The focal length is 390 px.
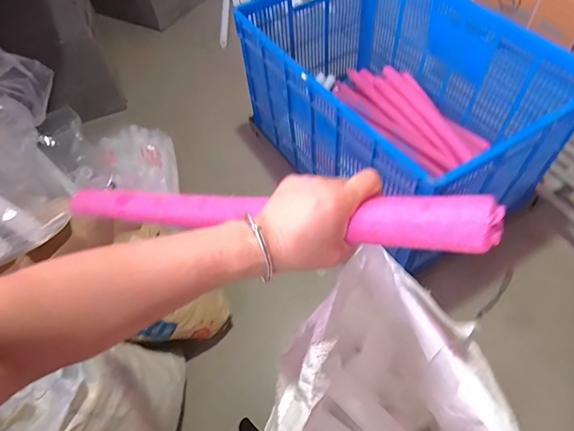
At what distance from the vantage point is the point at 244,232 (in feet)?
1.08

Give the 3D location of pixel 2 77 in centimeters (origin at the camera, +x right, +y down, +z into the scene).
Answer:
(-61.2, -29.5, 83.4)

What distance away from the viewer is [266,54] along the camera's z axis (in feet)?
3.92

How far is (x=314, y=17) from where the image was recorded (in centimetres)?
143.1

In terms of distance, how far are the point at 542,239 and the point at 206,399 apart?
4.142 ft

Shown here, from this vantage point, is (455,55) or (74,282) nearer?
(74,282)

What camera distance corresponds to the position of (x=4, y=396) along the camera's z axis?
276 mm

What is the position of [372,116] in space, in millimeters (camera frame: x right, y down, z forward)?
(310, -358, 1407)

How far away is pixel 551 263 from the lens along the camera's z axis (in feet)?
4.22

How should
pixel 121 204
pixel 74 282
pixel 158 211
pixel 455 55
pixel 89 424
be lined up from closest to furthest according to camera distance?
pixel 74 282 → pixel 158 211 → pixel 121 204 → pixel 89 424 → pixel 455 55

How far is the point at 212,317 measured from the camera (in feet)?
3.78

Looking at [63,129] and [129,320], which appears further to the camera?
[63,129]

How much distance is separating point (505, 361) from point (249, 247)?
1.15 meters

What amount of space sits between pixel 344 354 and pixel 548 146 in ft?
2.90

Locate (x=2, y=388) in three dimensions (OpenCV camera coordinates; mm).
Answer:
(-195, 118, 266)

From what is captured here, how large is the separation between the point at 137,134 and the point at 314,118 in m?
0.69

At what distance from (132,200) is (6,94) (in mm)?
613

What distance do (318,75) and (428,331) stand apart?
1406mm

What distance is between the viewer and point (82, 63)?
141.3cm

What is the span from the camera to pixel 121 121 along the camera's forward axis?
1701mm

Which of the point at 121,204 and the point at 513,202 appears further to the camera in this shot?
the point at 513,202

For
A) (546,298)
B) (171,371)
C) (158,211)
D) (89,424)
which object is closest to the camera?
(158,211)

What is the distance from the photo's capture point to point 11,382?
26.8cm
